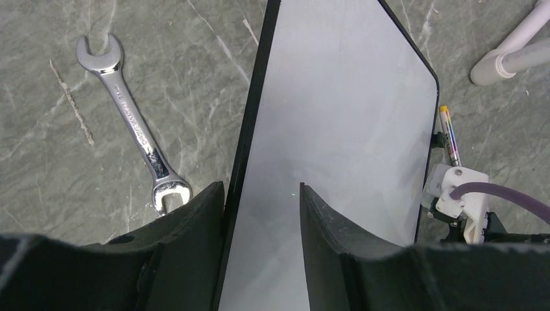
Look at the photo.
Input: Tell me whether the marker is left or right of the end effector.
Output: right
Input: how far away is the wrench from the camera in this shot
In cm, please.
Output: approximately 31.3 cm
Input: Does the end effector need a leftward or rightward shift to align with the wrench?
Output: left
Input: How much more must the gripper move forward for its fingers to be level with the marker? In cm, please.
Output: approximately 21.1 cm
